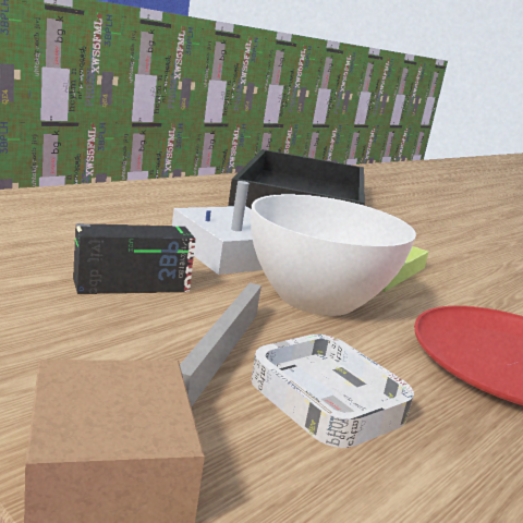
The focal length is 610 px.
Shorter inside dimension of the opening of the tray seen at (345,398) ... 5.2 cm
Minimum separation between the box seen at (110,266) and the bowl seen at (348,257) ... 4.1 cm
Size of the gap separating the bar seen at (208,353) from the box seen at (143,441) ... 0.8 cm
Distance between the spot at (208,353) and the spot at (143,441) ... 9.6 cm
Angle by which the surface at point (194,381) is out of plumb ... 1 deg
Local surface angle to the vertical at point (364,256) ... 5 deg
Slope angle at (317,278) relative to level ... 68 deg
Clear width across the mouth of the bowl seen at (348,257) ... 11.5 cm
